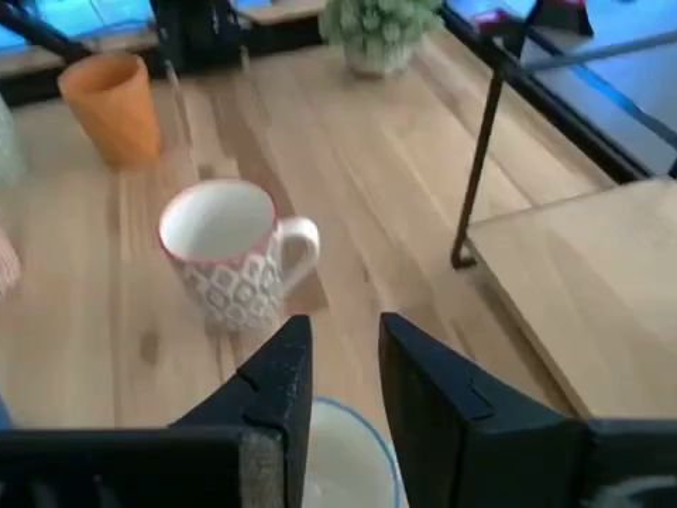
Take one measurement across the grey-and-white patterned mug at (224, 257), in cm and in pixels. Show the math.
Real size ~ 8.8 cm
Edges: (195, 297), (270, 197)
Apparent size = sqrt((270 - 195)**2 + (297 - 197)**2) = 125 px
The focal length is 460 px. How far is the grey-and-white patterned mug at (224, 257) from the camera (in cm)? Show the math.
Depth = focal length * real size / apparent size = 460 * 8.8 / 125 = 32.4 cm
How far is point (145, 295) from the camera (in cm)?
41.1
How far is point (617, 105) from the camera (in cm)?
193.6
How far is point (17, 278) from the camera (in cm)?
43.0
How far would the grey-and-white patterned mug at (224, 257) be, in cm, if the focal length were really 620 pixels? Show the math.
Depth = focal length * real size / apparent size = 620 * 8.8 / 125 = 43.6 cm
